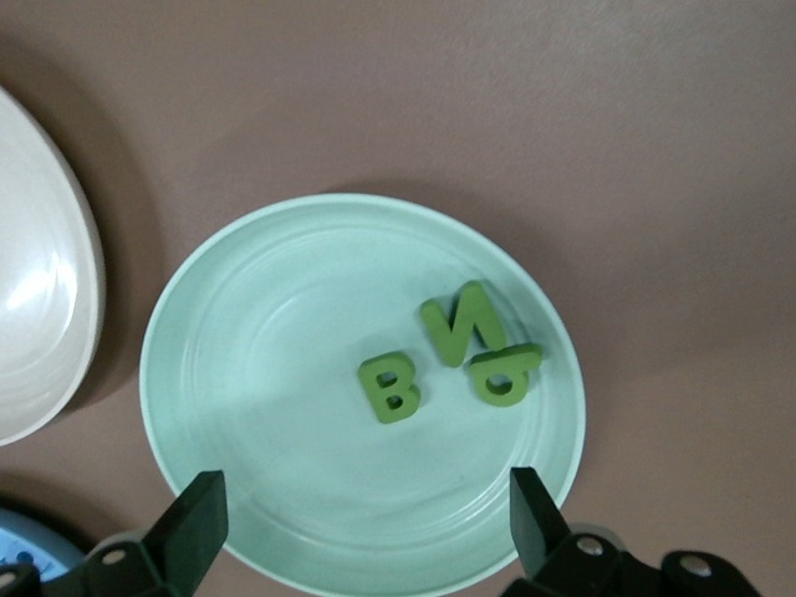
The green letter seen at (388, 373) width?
2.3 centimetres wide.
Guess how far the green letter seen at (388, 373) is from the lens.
Roughly 22.6 centimetres from the viewpoint.
